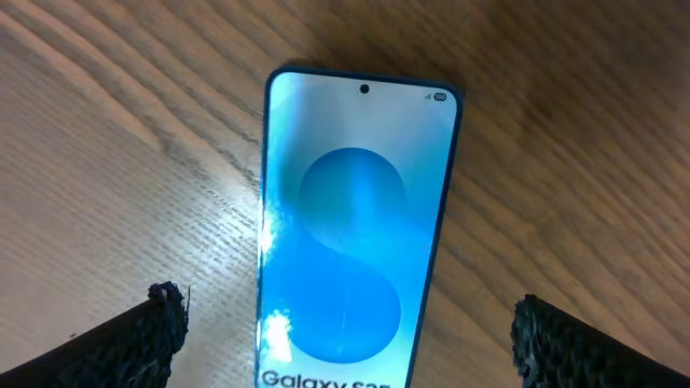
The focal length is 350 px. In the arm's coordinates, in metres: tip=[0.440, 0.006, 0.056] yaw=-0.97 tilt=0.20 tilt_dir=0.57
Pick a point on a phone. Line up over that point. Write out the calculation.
Phone: at (360, 128)
Where the gripper would land: (344, 242)
Gap right in the picture ≈ 0.006 m
Gap up in the picture ≈ 0.048 m
Picture right, in the arm's axes = (cos(yaw), sin(yaw)) = (cos(-0.97), sin(-0.97)) = (0.565, -0.825)
Picture up, in the arm's axes = (-sin(yaw), cos(yaw)) = (0.825, 0.565)
Move = gap right × picture right + gap up × picture up = 0.006 × (0.565, -0.825) + 0.048 × (0.825, 0.565) = (0.043, 0.022) m
Target = tip + move = (0.440, 0.006) + (0.043, 0.022) = (0.483, 0.028) m
Distance to move = √(0.043² + 0.022²) = 0.048 m
Lined up before moving (within 0.02 m)? 0.048 ≥ 0.02, so no
